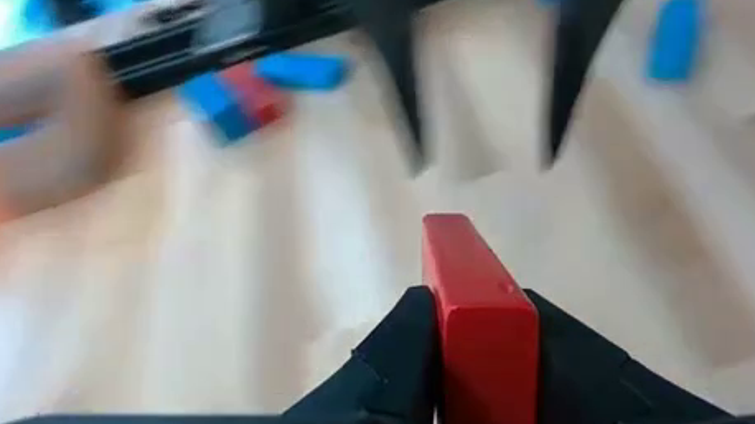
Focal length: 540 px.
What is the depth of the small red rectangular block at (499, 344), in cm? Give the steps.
Actual size ≈ 1.5 cm
Endpoints: (441, 350), (538, 341)
Size in the image = √((538 − 441)² + (350 − 341)²) = 97 px
Depth = focal length × actual size ÷ size in the image = 540 × 1.5 ÷ 97 = 8.4 cm
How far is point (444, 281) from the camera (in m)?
0.091
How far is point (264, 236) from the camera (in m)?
0.348
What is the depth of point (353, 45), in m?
0.458
